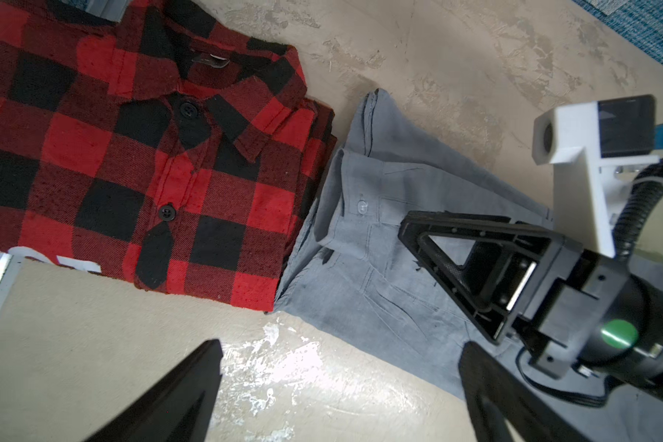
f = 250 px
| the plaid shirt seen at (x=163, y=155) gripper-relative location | Left by 14.5 cm, then up by 3.5 cm, then forward by 14.7 cm. |
